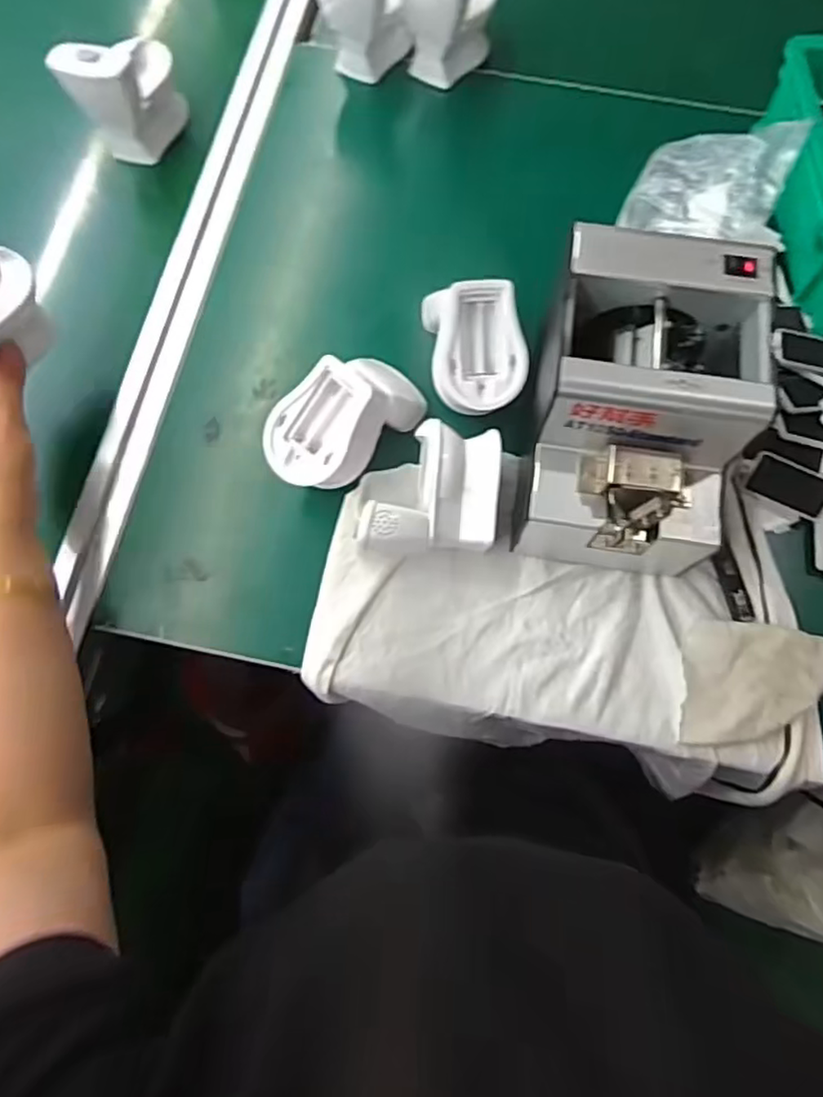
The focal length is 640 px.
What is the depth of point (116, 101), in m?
0.54
